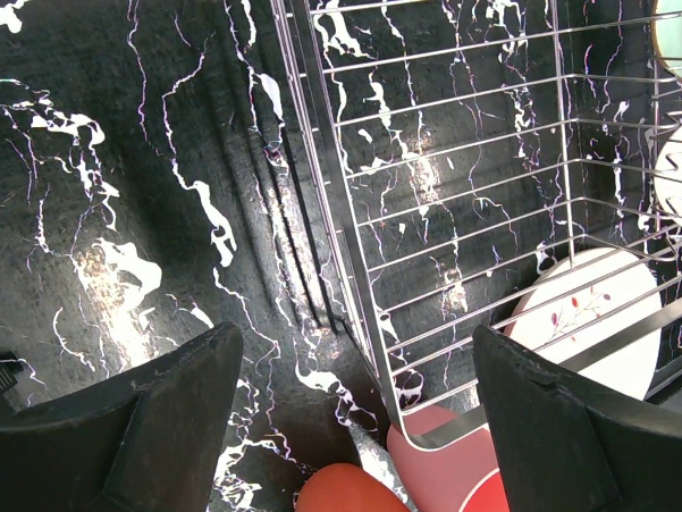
Query: If the photo were rotated 360 degrees, which side would the white plate at (x=626, y=369) end up on, right or left?
Result: right
Query: For a person standing where the camera is and facing the same way, which hand, left or right, is farther from the white plate at (x=626, y=369)?
Result: left
